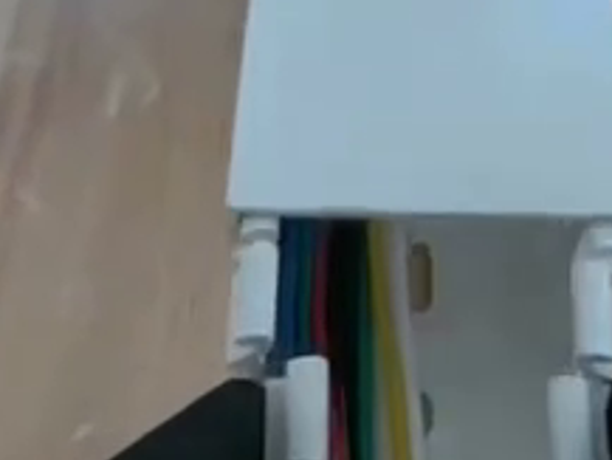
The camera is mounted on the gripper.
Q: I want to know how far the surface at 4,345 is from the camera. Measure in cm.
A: Close to 15.4 cm.
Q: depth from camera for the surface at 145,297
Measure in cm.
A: 15.8 cm.
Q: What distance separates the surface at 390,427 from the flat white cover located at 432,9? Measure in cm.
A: 5.5 cm or so.
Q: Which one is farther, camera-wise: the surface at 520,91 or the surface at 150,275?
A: It would be the surface at 150,275.
